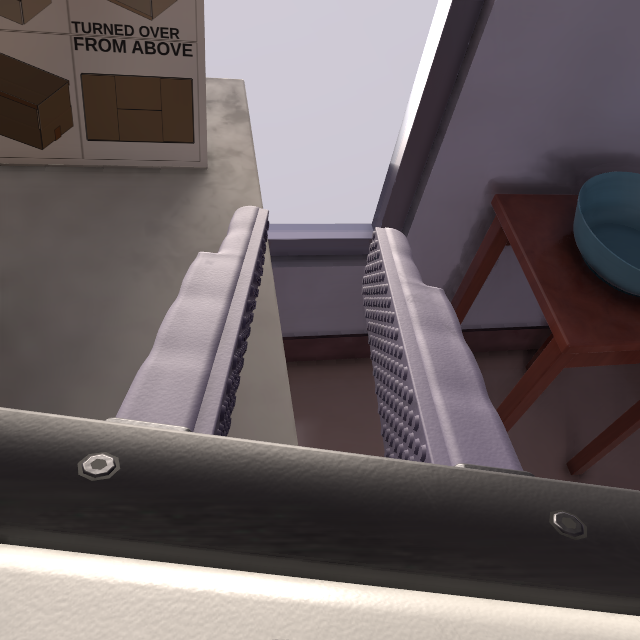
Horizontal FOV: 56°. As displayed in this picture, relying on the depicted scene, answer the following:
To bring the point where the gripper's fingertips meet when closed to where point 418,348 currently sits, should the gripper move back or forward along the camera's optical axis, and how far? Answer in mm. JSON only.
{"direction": "back", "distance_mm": 74}

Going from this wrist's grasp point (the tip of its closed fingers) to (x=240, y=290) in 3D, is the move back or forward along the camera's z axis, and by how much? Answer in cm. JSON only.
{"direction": "back", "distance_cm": 6.4}

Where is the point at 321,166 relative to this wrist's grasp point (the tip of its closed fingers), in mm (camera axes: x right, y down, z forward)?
(5, -374, 1340)

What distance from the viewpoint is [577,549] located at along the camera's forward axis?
0.072m

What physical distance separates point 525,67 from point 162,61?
22.90 inches

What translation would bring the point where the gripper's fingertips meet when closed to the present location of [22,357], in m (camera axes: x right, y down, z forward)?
(-0.269, 0.058, 0.334)

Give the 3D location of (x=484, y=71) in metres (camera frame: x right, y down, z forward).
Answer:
(0.259, -0.391, 0.937)

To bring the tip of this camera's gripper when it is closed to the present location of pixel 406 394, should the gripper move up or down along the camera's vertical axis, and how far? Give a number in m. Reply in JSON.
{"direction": "down", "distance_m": 0.040}

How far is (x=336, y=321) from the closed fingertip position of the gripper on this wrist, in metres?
1.215

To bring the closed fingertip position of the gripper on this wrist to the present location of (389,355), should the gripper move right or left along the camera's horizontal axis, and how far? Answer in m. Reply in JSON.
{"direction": "right", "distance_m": 0.018}

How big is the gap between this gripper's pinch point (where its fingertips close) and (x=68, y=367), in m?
0.410

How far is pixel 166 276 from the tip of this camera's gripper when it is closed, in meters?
0.446

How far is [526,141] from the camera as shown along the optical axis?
3.497 ft

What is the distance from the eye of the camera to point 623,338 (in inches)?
36.00

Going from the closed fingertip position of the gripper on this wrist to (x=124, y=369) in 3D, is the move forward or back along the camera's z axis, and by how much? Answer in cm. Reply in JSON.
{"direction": "forward", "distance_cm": 34.2}

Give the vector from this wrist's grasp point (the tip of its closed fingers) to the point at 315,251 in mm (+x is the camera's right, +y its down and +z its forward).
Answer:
(-8, -121, 1052)

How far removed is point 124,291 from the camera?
1.977ft

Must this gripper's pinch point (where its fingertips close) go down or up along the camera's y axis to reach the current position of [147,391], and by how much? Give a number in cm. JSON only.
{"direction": "down", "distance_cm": 3.6}

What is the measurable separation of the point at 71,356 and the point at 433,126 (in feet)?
2.471

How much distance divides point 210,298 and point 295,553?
0.080 metres
